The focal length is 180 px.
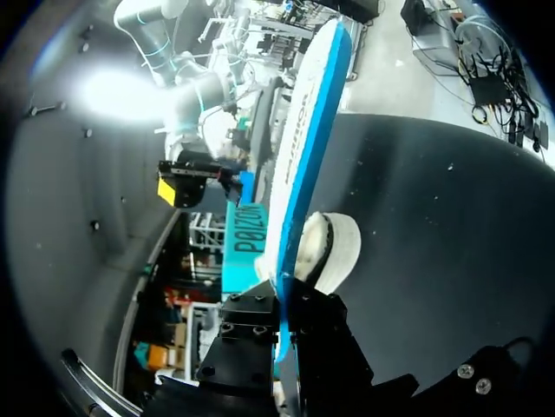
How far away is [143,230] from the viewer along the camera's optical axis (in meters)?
3.244

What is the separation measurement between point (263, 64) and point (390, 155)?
482.6cm

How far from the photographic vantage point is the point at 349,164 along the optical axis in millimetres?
245

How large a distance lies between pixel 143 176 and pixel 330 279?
4.463 meters

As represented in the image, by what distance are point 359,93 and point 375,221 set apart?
1.593 m

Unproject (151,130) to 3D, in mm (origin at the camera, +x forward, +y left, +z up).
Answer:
(2986, 2931, 1853)

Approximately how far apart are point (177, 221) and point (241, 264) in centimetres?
469.8

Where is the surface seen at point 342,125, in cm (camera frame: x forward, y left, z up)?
(26.6, -9.7, 14.5)

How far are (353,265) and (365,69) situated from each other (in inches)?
68.04

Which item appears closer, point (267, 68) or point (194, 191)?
point (194, 191)

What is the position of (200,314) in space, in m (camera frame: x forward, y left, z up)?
(2.019, 1.106, -1.353)

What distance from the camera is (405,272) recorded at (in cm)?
13.7

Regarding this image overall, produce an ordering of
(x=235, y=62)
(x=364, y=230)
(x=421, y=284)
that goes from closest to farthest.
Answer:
(x=421, y=284) → (x=364, y=230) → (x=235, y=62)

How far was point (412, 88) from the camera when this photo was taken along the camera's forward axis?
2.328 ft

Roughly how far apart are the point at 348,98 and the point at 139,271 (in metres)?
4.099

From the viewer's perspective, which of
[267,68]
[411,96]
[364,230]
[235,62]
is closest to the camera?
[364,230]

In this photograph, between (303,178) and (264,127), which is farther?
(264,127)

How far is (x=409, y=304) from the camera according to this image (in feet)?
0.403

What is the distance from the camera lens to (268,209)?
734 mm

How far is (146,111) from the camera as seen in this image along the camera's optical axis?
2462 mm

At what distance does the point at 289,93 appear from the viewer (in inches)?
43.94

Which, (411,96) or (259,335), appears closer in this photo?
(259,335)

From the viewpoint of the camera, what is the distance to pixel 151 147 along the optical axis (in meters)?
3.207
